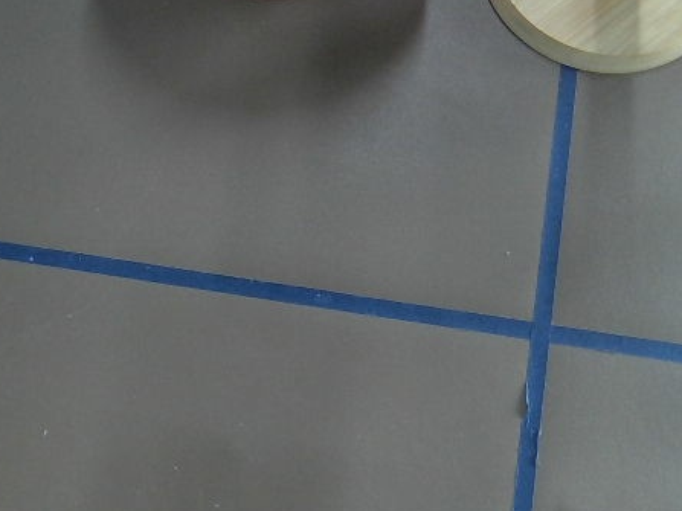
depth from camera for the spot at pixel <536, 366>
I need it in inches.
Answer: 15.0
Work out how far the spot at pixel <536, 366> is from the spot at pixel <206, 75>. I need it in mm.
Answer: 251
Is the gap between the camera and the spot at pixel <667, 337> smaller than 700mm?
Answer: Yes.
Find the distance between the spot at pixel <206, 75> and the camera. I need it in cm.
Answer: 41.8
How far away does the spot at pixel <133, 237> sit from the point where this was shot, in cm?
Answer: 39.6
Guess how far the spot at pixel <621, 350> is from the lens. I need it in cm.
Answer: 38.4
